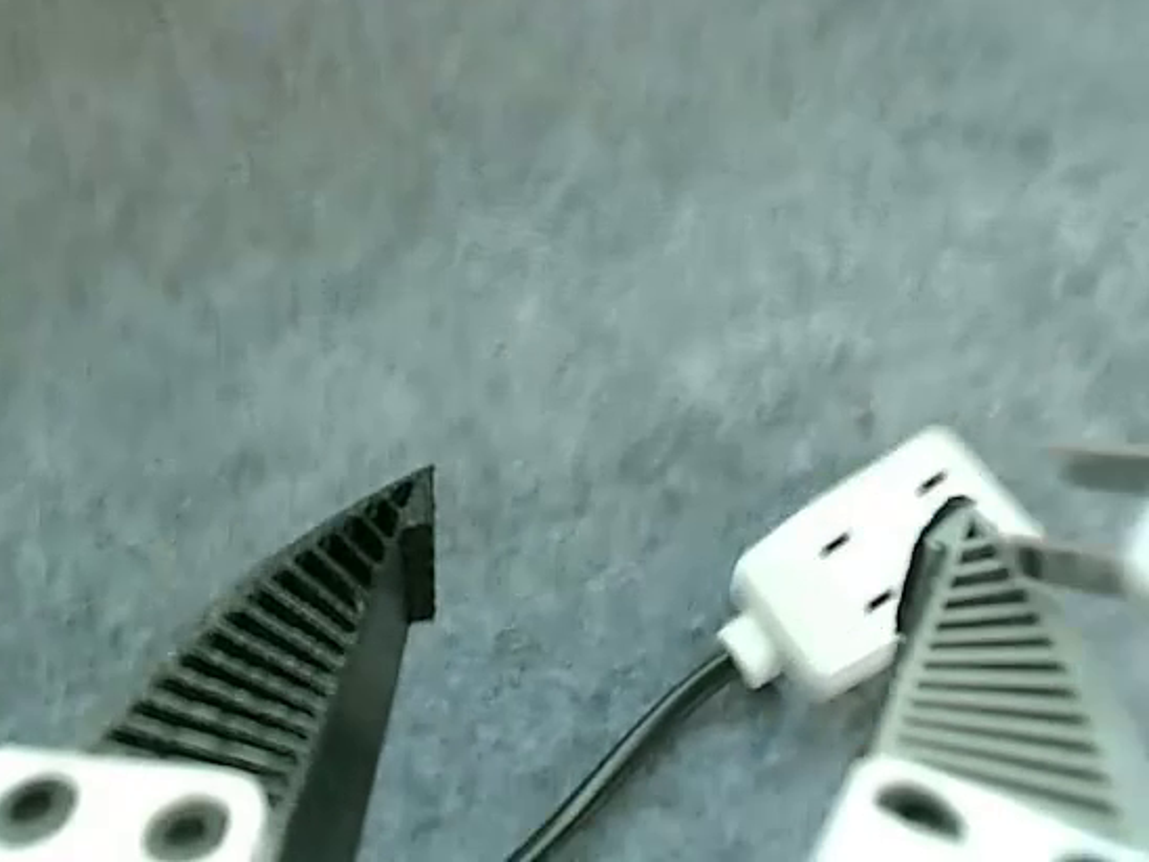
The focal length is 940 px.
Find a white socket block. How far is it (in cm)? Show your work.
Position in the image: (850, 571)
Edge pixels: (738, 670), (989, 470)
Apparent size = √((989 - 738)² + (670 - 470)²) = 321 px
Physical size ≈ 5.9 cm
Depth = focal length × physical size / apparent size = 940 × 5.9 / 321 = 17.3 cm
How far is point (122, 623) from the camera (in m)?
0.20
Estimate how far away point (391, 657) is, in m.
0.11
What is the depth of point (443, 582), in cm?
19.9
